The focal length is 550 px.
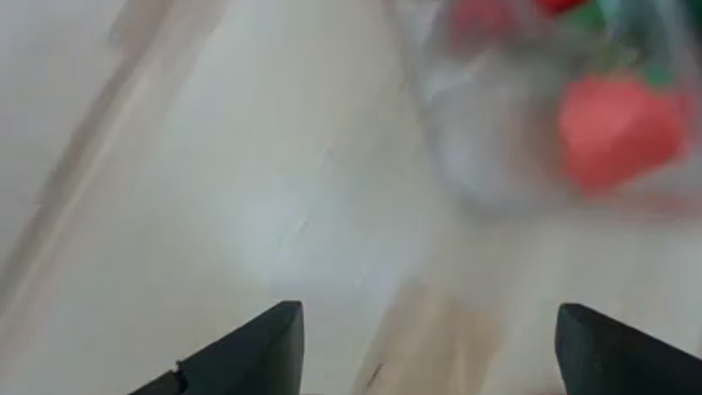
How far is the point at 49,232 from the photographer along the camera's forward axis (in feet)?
0.49

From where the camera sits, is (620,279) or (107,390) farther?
(620,279)

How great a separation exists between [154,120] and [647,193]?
186 mm

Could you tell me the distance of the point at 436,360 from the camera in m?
0.18

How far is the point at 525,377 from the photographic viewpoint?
0.621 ft

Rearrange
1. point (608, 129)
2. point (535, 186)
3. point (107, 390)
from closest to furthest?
point (107, 390) < point (608, 129) < point (535, 186)

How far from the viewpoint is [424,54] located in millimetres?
189

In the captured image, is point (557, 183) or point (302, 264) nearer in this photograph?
point (302, 264)

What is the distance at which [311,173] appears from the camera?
0.17 meters

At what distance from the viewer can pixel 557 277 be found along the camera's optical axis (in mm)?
198

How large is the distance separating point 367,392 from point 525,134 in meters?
0.11

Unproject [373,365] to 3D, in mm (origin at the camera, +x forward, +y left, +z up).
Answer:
(172, -7, -54)

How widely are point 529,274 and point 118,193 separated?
0.451 feet

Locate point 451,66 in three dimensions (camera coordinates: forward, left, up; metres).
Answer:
(0.192, -0.035, 0.045)

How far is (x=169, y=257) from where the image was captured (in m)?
0.16

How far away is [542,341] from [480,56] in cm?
10.6

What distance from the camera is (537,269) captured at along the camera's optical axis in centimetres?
19.5

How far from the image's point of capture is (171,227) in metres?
0.16

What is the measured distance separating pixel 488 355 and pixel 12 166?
15.5 cm

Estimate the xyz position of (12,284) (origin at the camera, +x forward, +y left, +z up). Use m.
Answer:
(0.145, 0.087, -0.023)

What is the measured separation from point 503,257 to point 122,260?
0.12 m

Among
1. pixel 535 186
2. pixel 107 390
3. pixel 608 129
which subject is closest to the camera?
pixel 107 390

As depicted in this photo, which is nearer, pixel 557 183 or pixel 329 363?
pixel 329 363
